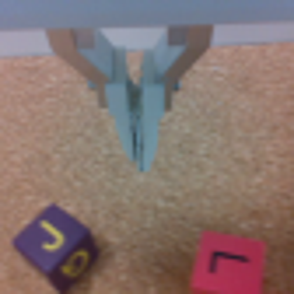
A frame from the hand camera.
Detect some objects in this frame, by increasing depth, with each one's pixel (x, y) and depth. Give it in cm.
1. red letter block: [225, 264], 20.1 cm
2. purple letter block: [61, 250], 21.6 cm

